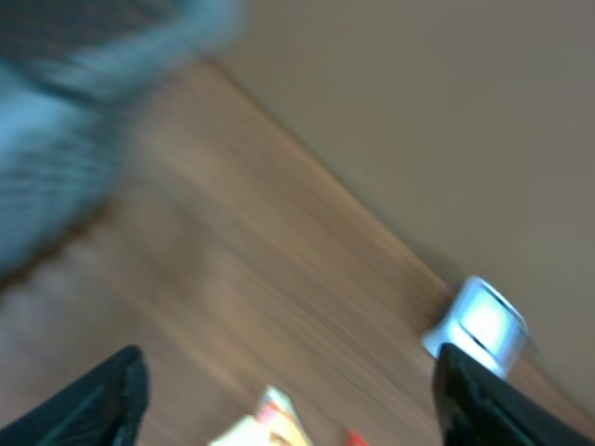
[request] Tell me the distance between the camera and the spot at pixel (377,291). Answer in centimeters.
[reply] 61.5 cm
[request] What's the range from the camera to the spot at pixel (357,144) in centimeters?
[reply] 63.2 cm
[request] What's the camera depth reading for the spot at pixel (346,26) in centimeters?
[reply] 52.8 cm
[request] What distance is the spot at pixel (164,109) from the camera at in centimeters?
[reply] 57.5 cm
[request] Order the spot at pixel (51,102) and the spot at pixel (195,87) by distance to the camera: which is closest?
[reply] the spot at pixel (51,102)
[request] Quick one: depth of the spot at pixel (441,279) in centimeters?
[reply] 70.1 cm
